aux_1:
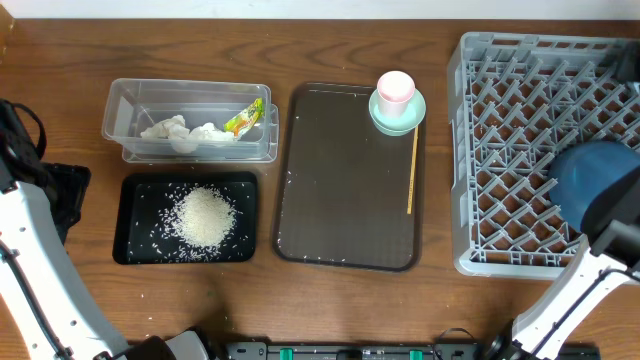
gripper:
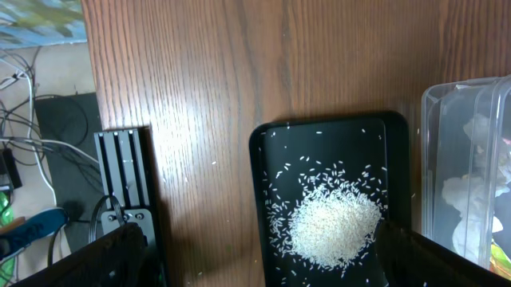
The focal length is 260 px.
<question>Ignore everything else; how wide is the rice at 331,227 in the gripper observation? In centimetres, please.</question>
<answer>I'd say 11 centimeters.</answer>
